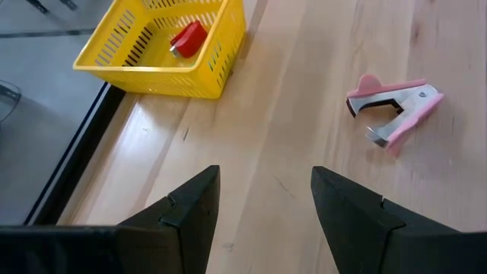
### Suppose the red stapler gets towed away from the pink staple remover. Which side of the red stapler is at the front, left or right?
left

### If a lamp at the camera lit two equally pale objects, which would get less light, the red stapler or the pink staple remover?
the red stapler

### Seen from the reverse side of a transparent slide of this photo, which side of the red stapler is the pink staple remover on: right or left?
left

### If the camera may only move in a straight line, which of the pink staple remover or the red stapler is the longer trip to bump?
the red stapler

